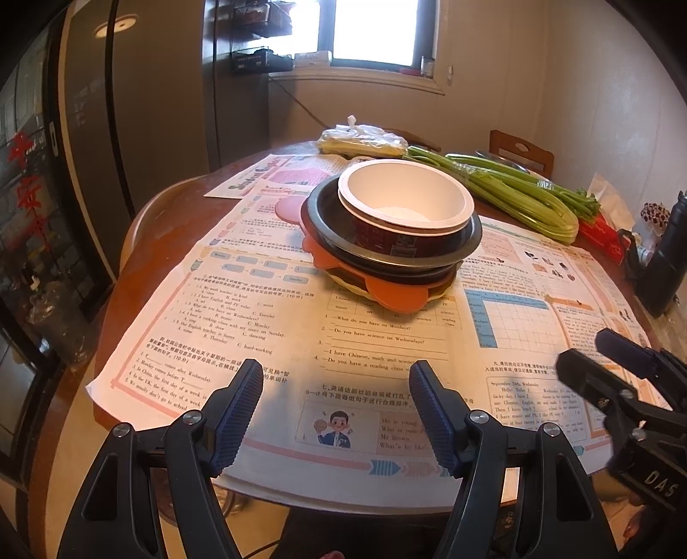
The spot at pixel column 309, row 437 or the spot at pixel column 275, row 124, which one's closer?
Looks like the spot at pixel column 309, row 437.

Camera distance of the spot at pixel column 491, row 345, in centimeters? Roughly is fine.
Roughly 19 cm from the viewpoint.

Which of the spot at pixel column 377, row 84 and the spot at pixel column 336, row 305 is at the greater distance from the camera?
The spot at pixel column 377, row 84, by depth.

